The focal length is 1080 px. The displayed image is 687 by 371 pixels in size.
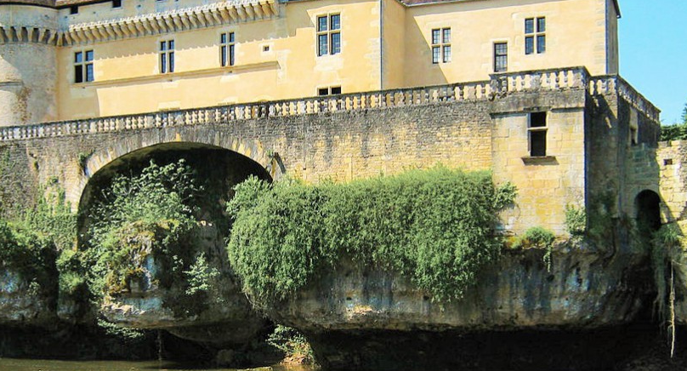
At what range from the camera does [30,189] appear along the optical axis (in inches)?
1222

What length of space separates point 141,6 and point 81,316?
10.1 meters

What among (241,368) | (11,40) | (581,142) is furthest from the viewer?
(11,40)

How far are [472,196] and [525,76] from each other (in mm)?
3015

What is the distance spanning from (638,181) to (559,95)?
2630mm

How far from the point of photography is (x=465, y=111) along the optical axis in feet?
81.3

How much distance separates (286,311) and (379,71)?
26.4 ft

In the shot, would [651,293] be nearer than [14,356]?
Yes

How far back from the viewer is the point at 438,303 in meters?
23.3

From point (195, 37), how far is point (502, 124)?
1266 centimetres

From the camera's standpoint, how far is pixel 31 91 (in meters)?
34.3

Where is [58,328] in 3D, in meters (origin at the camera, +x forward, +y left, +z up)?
(30.50, 8.08, -4.03)

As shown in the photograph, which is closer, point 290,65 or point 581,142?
point 581,142

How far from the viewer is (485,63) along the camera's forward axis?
29634mm

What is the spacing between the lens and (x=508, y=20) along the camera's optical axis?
29429 mm

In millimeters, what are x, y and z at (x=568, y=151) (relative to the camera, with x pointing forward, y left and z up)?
(23117, -4791, 719)

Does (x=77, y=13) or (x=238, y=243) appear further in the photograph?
(x=77, y=13)

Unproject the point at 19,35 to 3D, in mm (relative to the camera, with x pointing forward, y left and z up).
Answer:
(34127, 10340, 4794)

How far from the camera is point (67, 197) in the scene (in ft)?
99.2

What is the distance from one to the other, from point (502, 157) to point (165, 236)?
28.6 ft

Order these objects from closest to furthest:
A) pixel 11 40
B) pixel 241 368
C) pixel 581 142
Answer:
pixel 581 142
pixel 241 368
pixel 11 40

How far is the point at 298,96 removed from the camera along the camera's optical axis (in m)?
31.2

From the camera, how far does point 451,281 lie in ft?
75.5
